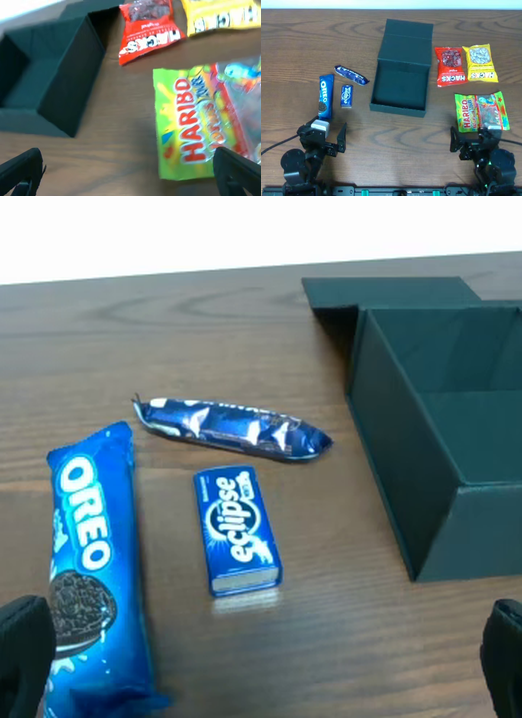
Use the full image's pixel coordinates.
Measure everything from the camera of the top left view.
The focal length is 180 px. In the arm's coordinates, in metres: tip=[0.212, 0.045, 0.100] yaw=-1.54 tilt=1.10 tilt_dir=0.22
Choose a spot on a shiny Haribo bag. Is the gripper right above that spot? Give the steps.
Shiny Haribo bag: at (205, 122)
Going straight down, the gripper lands at: (163, 193)
Offset right in the picture ≈ 0.056 m
Offset up in the picture ≈ 0.061 m
Picture right, in the arm's axes = (cos(yaw), sin(yaw)) = (cos(-1.54), sin(-1.54)) = (0.031, -1.000)
Picture up, in the arm's axes = (-sin(yaw), cos(yaw)) = (1.000, 0.031)
Move = offset right * picture right + offset up * picture up = 0.056 * (0.031, -1.000) + 0.061 * (1.000, 0.031) = (0.063, -0.054) m
Goal = tip + move = (0.212, 0.045) + (0.063, -0.054) = (0.275, -0.009) m
Distance to move = sqrt(0.063^2 + (-0.054)^2) = 0.083 m
Lined up (within 0.02 m)? 0.083 >= 0.02, so no
